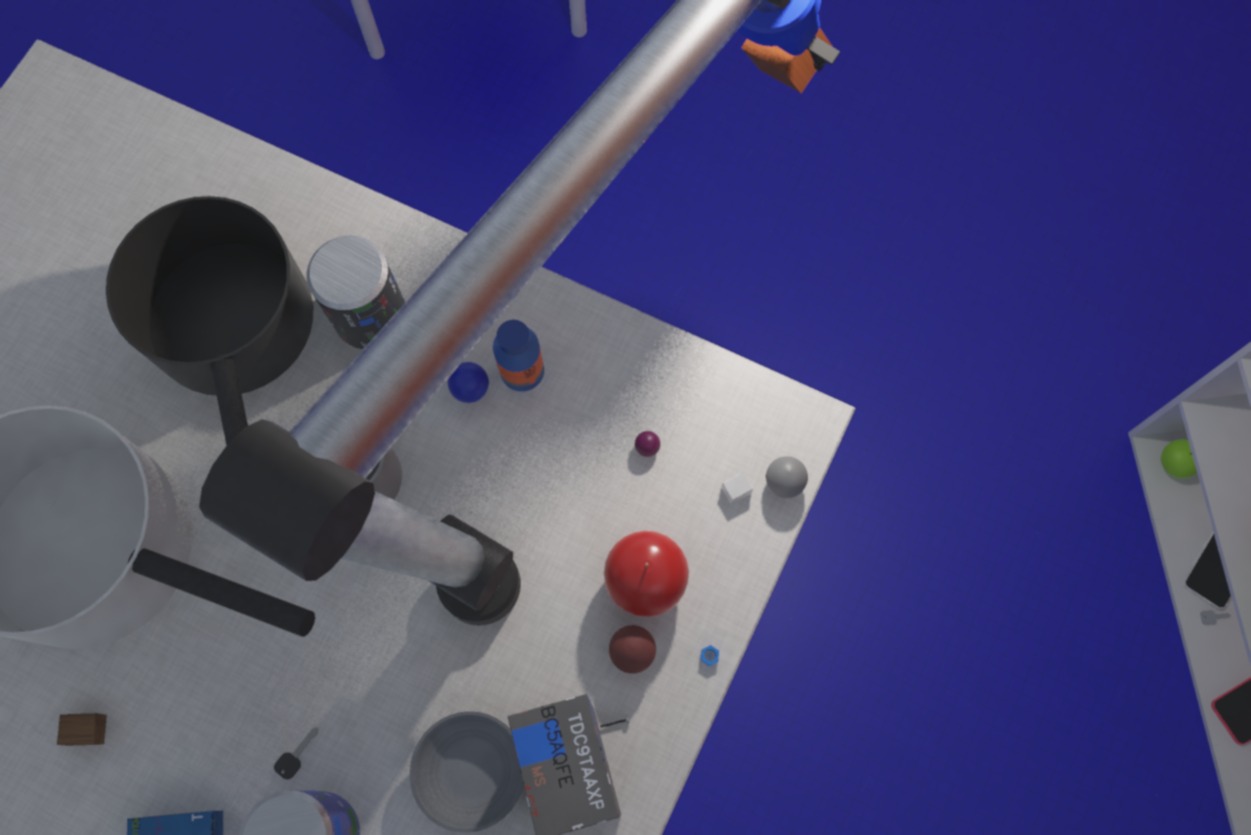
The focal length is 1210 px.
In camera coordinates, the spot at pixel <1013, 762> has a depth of 1.86 meters.
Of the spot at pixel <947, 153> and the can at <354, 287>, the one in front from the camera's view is the can at <354, 287>.
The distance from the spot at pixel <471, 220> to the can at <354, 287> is 1.08 meters.
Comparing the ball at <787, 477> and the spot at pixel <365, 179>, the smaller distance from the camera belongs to the ball at <787, 477>.
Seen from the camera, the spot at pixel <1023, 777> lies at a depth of 1.85 meters.
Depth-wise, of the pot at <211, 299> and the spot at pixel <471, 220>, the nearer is the pot at <211, 299>.
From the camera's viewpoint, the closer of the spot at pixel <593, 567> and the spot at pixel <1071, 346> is the spot at pixel <593, 567>.
